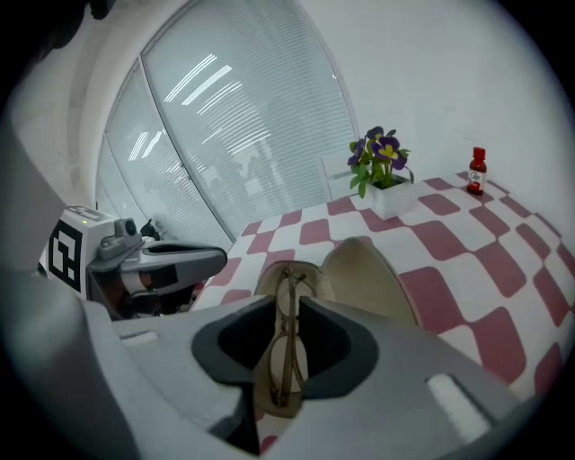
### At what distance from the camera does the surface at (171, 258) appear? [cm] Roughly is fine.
Around 10 centimeters

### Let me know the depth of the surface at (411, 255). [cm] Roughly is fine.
Around 15 centimeters

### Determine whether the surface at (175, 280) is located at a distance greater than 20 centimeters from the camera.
No

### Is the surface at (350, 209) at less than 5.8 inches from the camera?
No

